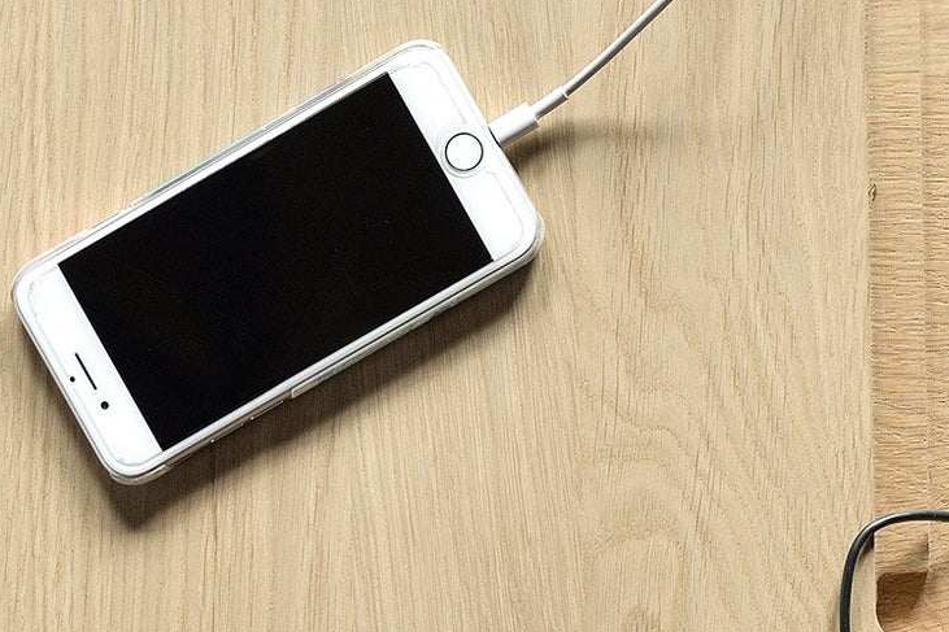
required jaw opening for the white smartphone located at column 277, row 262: 69 mm
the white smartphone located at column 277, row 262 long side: 139 mm
